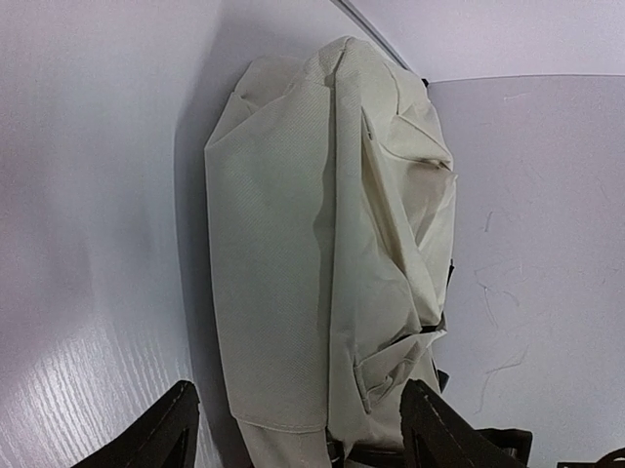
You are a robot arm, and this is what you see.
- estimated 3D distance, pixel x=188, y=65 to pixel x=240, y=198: 8 cm
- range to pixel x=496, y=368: 62 cm
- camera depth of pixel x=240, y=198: 14 cm
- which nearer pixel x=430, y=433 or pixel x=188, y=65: Pixel x=430, y=433
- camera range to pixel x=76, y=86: 11 cm
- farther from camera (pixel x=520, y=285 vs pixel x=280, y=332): Pixel x=520, y=285
